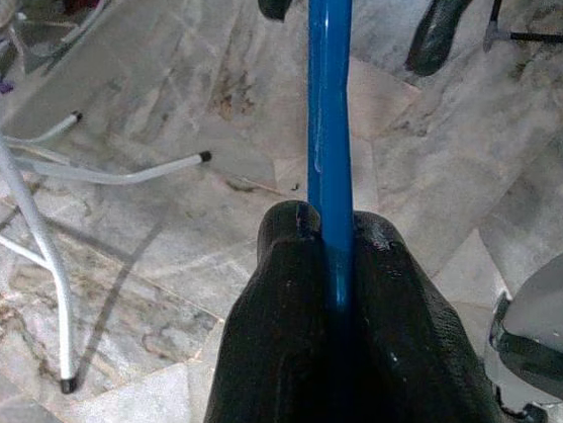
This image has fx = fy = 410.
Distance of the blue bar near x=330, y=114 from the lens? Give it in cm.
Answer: 8.6 cm from the camera.
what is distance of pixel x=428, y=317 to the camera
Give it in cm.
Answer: Roughly 6.0 cm.
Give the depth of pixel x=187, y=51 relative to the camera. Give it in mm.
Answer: It's 1271 mm away.
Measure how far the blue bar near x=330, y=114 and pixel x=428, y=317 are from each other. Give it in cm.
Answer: Just about 4.6 cm.
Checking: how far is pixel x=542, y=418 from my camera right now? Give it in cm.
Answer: Pixel x=542, y=418 sits about 60.0 cm away.
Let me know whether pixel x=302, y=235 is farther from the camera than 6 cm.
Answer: yep
